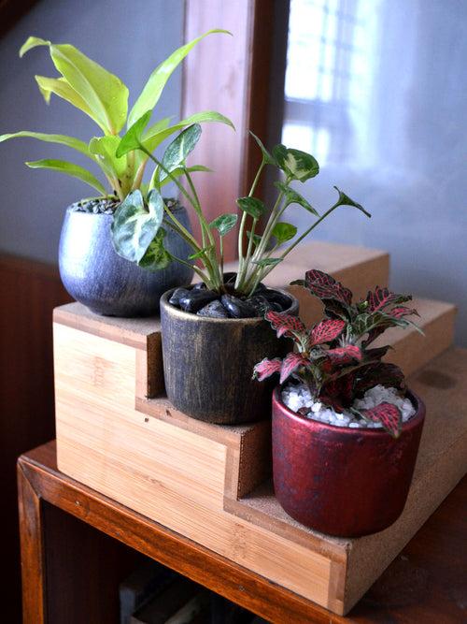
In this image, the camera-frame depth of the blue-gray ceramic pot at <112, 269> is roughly 62.5 centimetres.
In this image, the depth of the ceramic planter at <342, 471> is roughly 53.5 centimetres.
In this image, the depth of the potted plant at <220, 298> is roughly 59.1 centimetres.
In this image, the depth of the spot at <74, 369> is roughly 67.2 centimetres.
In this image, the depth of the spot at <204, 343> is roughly 56.6 centimetres.
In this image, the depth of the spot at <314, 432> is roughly 53.5 centimetres.
